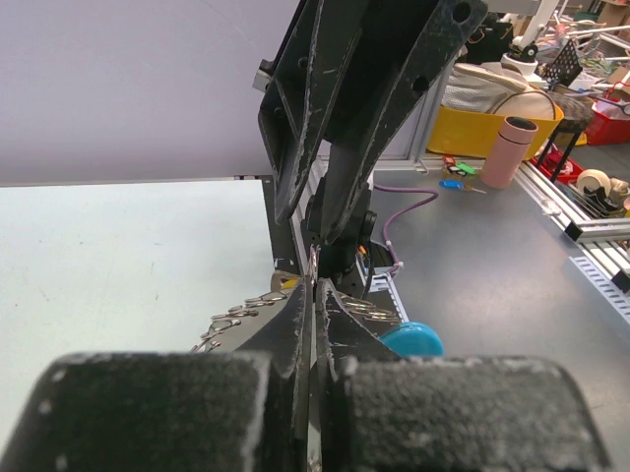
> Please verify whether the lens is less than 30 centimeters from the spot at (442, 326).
nope
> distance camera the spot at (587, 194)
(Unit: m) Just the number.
2.274
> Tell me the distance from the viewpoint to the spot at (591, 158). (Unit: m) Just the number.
2.903
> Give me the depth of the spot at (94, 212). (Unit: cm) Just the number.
62.6
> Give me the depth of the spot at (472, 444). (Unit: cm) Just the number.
3.0
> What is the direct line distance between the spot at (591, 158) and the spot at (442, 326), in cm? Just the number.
313.7
